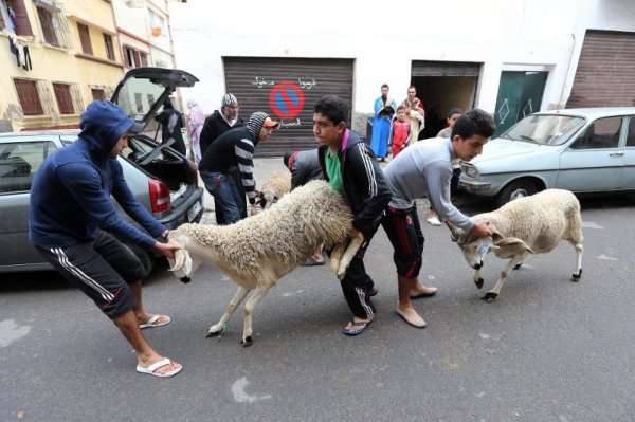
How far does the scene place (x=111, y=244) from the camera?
2605mm

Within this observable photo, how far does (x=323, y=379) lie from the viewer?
2445mm

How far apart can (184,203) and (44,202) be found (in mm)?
2072

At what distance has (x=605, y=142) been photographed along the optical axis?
560 cm

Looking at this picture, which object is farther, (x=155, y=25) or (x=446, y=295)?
(x=155, y=25)

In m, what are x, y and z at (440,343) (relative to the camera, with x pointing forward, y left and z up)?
(2.79, -1.05, -1.13)

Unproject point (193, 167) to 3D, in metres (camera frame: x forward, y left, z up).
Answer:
(4.78, 1.82, 0.63)

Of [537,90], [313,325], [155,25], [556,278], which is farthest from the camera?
[155,25]

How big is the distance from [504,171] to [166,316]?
5.22m

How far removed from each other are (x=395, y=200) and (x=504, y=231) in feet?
3.99

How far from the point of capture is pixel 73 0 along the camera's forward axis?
14055 millimetres

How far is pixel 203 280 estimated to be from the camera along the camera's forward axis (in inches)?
152

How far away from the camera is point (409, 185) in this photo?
269 cm

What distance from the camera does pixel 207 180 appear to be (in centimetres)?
392

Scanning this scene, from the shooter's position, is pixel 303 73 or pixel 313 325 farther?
pixel 303 73

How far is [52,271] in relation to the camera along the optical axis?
3.95 m

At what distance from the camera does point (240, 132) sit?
3.68 m

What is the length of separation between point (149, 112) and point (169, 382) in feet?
11.5

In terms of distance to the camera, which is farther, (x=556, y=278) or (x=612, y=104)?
(x=612, y=104)

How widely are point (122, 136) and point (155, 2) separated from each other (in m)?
28.0

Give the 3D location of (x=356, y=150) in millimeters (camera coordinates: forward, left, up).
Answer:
(2326, -275, 429)

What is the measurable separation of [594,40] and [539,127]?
25.1ft

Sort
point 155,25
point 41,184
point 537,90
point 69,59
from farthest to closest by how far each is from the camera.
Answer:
point 155,25 > point 69,59 > point 537,90 > point 41,184
